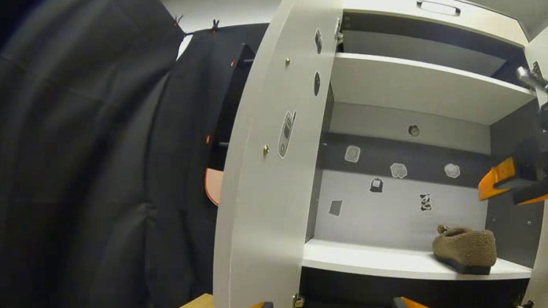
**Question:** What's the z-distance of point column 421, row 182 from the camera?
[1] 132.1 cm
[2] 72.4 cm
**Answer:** 2

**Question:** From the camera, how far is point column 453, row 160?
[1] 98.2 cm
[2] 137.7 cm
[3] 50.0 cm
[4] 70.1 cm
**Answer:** 4

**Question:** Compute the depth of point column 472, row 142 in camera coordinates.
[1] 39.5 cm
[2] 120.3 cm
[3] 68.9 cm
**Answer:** 3

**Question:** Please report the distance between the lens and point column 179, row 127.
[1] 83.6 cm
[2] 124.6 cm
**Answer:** 2

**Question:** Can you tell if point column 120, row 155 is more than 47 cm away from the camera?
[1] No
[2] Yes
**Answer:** 2

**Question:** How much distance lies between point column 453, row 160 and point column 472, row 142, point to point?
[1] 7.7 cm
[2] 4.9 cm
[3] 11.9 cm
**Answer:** 3

